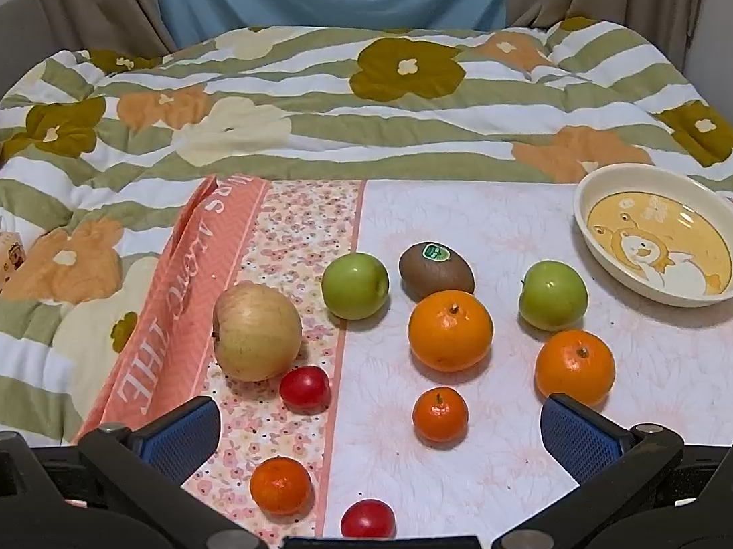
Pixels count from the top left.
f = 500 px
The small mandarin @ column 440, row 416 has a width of 3.8 cm.
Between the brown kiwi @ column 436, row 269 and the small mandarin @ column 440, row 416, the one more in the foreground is the small mandarin.
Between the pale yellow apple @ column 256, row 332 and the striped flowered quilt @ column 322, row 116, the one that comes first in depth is the pale yellow apple.
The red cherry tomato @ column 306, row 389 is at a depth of 34.4 cm.
